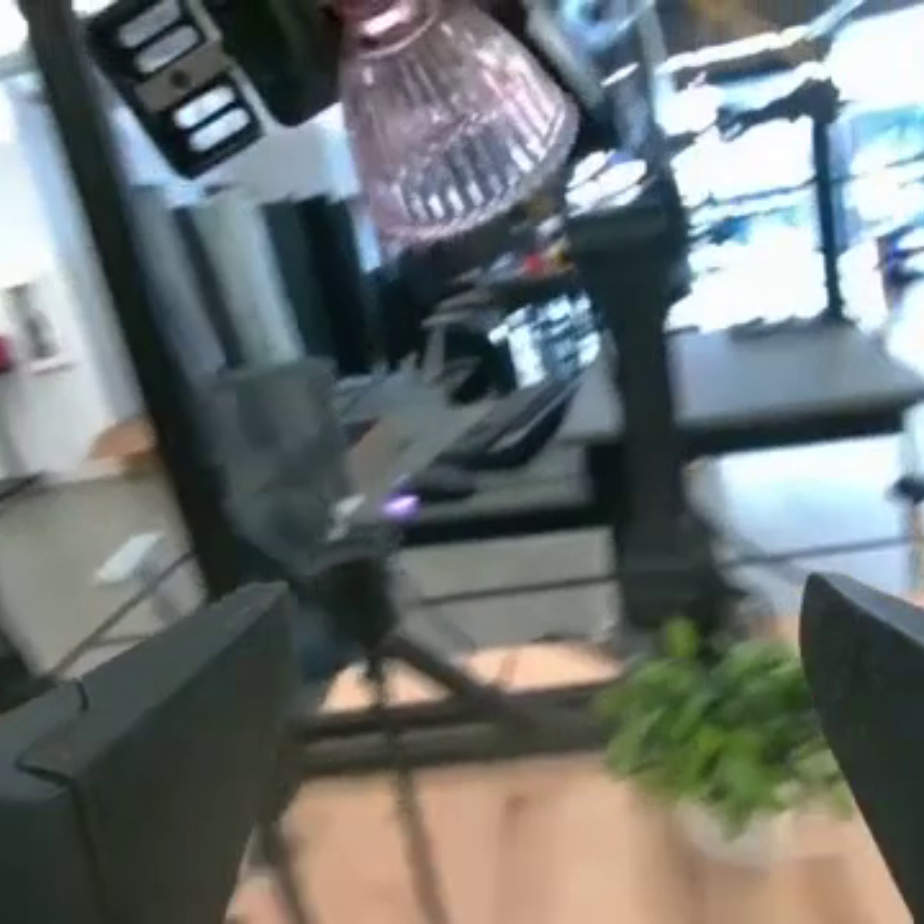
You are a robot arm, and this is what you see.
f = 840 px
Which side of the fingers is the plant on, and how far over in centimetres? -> 12.9cm to the right
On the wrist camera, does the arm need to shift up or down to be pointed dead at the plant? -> Down
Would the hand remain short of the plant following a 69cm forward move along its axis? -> No
